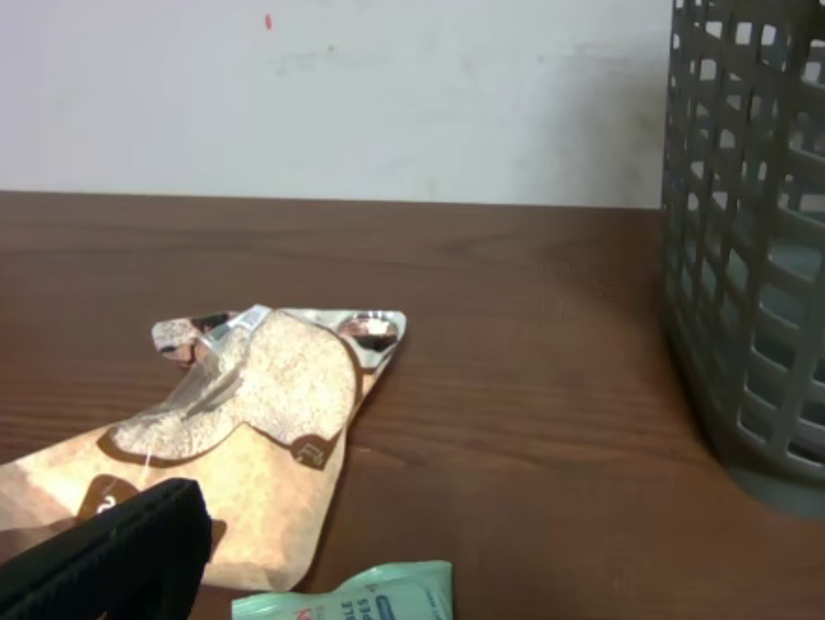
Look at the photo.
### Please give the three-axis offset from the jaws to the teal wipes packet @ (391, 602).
3.8 centimeters to the left; 12.8 centimeters down; 8.3 centimeters forward.

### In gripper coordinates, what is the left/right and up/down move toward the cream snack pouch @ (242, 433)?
12.8 centimeters to the left; 12.4 centimeters down.

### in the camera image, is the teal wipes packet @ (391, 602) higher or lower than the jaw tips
Lower.

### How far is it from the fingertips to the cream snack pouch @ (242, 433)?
Approx. 25.1 centimeters.

